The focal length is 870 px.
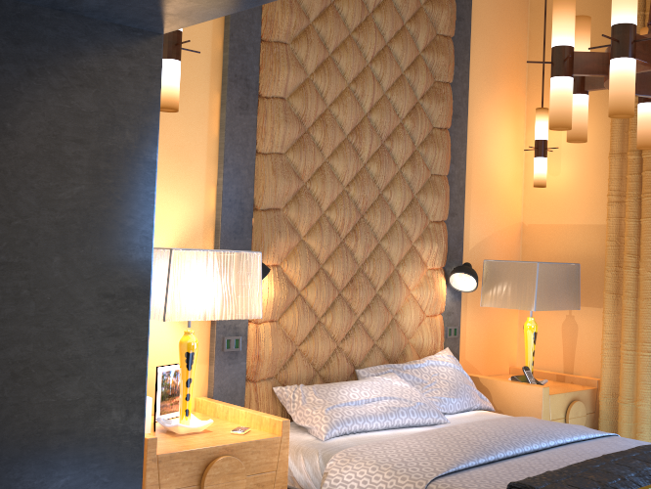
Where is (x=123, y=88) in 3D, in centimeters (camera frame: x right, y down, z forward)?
(-62, -48, 266)

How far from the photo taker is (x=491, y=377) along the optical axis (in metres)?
5.85

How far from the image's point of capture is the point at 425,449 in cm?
385

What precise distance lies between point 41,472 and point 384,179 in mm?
2965

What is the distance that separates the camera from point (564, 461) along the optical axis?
3.80 metres

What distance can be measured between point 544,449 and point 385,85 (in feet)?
7.34

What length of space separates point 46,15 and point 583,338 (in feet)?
14.0

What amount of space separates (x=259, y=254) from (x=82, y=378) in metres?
1.36

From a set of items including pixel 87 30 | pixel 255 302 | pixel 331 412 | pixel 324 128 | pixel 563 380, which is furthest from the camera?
pixel 563 380

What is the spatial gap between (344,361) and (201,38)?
6.27 ft

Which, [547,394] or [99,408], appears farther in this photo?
[547,394]

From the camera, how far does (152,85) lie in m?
2.73

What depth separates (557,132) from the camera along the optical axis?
19.4 ft

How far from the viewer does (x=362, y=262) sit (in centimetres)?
497

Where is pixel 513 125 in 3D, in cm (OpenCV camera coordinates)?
(132, -83, 602)

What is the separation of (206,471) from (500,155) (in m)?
3.31

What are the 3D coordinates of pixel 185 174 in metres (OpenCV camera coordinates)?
(-0.69, -0.34, 4.27)

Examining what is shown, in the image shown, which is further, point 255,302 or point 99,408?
point 255,302

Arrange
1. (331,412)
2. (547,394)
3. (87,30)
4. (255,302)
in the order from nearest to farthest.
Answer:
(87,30) → (255,302) → (331,412) → (547,394)

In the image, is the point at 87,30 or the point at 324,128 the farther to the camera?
the point at 324,128

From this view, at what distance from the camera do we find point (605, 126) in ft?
18.5

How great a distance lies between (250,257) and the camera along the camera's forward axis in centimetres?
381

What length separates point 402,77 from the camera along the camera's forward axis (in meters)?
5.16
